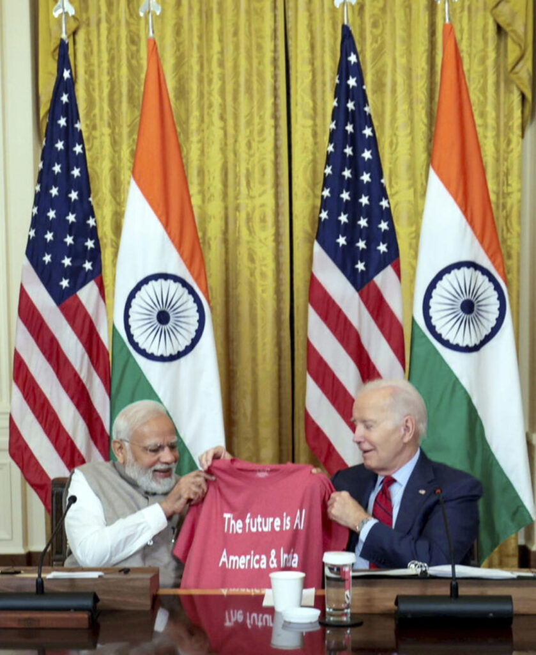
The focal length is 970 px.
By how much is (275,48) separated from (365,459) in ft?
9.58

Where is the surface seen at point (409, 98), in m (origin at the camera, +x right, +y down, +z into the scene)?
(0.77, -1.25, 5.29)

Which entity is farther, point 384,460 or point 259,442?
point 259,442

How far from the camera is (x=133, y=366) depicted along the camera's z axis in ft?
14.1

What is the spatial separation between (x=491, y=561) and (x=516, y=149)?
2.23 metres

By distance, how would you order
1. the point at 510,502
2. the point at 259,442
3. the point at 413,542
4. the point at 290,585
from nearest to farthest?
the point at 290,585 < the point at 413,542 < the point at 510,502 < the point at 259,442

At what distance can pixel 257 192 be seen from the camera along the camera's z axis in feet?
17.4

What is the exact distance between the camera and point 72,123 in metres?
4.59

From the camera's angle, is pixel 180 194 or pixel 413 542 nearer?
pixel 413 542

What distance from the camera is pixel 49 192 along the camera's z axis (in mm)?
4559

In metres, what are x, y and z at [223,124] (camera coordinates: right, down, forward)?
(-0.24, -1.11, 5.33)

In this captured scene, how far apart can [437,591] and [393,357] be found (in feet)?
7.24

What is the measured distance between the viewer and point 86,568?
263 centimetres

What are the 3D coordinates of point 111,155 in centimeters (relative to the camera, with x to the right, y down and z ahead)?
(-86, -94, 534)

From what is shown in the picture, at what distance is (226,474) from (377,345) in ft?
5.11

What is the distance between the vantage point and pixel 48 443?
14.9 feet

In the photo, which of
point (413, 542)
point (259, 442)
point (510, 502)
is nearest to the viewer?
point (413, 542)

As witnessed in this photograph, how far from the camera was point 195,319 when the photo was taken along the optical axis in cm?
435

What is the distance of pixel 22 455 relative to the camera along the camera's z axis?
4.49 meters

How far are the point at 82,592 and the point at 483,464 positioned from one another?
232 cm

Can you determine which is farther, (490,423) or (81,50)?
(81,50)

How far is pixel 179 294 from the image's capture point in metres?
4.36

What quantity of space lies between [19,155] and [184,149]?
0.91 metres
